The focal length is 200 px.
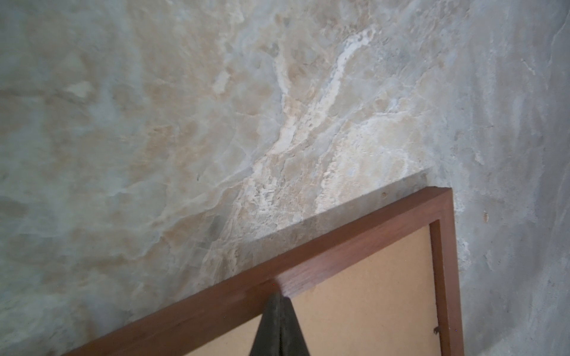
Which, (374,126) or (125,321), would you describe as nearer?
(125,321)

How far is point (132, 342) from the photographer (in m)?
0.077

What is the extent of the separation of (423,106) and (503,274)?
179 mm

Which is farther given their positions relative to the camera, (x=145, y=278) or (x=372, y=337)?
(x=372, y=337)

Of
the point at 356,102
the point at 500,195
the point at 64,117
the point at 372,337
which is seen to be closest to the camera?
the point at 64,117

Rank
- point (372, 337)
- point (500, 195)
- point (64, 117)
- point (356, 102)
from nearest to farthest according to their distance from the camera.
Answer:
point (64, 117) → point (356, 102) → point (372, 337) → point (500, 195)

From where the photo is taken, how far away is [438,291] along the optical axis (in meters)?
0.150

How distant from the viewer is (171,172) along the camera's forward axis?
8.6 centimetres

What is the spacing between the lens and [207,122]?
0.089 meters

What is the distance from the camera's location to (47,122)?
72mm

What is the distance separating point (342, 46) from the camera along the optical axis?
0.348 feet

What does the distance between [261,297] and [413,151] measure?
12.5 cm

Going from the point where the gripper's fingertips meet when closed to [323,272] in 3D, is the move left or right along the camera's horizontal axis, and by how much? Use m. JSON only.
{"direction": "right", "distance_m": 0.025}

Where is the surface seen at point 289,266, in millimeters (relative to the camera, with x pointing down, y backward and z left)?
(36, -96, -6)

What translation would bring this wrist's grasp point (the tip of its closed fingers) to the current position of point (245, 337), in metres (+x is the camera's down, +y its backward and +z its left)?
(0.018, -0.004, 0.014)

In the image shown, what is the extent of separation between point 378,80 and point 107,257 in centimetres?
15.8

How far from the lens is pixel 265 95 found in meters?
0.096

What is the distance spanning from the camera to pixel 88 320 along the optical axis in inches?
3.21

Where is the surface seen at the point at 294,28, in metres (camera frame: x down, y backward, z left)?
(-0.072, -0.097, -0.008)

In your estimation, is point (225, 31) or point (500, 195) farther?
point (500, 195)

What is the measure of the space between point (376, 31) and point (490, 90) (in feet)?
0.364

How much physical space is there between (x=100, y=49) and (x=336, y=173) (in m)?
0.114

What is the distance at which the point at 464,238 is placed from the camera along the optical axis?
0.160 meters

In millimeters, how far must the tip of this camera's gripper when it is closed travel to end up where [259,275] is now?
14

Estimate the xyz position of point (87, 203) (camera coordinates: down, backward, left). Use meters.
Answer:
(0.006, -0.078, 0.074)

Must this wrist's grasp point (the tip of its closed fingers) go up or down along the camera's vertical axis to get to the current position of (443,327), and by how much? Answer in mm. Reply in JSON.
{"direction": "down", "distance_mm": 53}

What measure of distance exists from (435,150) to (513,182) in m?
0.104
